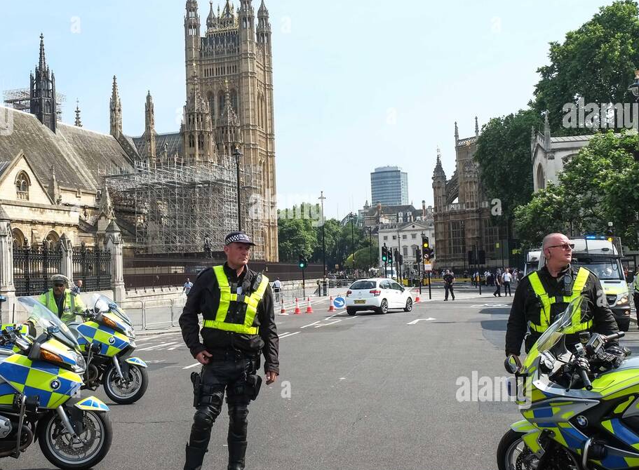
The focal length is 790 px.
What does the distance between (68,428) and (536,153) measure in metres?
54.4

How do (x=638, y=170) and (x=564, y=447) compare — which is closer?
(x=564, y=447)

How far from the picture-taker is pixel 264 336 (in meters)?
5.79

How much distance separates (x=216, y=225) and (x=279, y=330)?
4881 centimetres

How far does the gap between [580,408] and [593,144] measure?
38.9 m

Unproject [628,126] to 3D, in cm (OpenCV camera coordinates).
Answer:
(1910, -670, 5004)

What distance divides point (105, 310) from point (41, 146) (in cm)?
5835

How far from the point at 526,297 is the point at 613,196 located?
1224 inches

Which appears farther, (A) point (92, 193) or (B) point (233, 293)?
(A) point (92, 193)

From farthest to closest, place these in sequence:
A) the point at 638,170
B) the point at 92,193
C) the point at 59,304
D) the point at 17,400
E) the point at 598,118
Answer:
the point at 92,193 > the point at 598,118 > the point at 638,170 > the point at 59,304 > the point at 17,400

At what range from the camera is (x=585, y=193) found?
40.7 meters

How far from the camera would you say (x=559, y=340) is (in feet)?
17.4

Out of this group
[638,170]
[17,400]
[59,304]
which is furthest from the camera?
[638,170]

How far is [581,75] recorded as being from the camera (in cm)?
5289

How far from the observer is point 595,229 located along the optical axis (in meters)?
42.1

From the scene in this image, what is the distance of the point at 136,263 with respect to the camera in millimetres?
45096

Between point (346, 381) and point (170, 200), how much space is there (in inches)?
2479

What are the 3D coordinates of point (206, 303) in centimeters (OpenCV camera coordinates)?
(-81, 49, 564)

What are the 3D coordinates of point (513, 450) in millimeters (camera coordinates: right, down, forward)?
(1281, 1430, 5317)

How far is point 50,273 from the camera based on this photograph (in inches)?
1145

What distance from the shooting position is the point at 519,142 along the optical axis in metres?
62.4

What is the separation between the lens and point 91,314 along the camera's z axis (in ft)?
35.0

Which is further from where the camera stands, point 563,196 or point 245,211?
point 245,211
